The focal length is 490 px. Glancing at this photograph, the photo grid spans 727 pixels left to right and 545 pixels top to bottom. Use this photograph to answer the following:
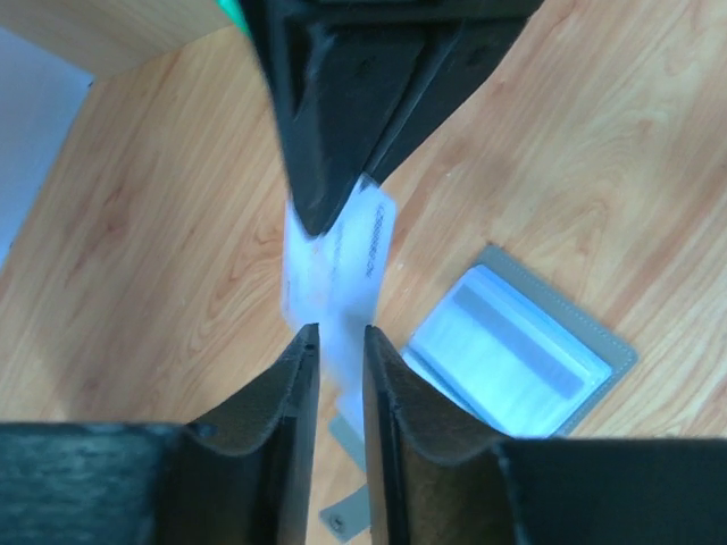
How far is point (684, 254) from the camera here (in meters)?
0.261

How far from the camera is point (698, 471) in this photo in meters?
0.032

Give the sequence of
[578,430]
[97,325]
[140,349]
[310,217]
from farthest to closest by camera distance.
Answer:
[97,325] → [140,349] → [578,430] → [310,217]

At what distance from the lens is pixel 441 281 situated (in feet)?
1.049

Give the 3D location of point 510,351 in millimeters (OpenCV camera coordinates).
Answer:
(82, 44, 278)

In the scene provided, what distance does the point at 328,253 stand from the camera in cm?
14.9

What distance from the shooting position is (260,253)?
15.50 inches

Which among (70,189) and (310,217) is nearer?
(310,217)

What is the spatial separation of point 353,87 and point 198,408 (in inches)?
14.31

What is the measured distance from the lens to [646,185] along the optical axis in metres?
0.275

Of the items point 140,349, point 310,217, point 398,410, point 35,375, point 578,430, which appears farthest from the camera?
point 35,375

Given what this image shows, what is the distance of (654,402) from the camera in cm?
25.6

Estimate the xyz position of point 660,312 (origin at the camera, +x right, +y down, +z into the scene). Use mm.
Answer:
(156, 21, 262)

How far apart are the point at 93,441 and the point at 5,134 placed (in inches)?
24.77

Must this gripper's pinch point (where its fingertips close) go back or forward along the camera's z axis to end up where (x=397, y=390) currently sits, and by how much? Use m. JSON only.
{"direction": "back", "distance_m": 0.055}

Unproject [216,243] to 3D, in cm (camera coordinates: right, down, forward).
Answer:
(-12.7, -2.5, 41.8)

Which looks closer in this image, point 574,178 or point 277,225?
point 574,178

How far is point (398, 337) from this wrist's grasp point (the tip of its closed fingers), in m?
0.183

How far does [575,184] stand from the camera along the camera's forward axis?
11.48 inches

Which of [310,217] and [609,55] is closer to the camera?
[310,217]

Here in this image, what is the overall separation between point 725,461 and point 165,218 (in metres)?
0.475

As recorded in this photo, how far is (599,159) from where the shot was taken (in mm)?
288

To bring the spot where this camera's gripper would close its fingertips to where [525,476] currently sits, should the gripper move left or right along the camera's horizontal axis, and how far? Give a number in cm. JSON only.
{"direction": "right", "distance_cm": 1.7}

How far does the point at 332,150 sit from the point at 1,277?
63.8cm

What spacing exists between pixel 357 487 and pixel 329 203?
0.251m

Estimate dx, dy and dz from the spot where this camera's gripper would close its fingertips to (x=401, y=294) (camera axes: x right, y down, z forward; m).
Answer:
(0.032, -0.004, 0.182)

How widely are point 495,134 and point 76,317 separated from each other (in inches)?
17.39
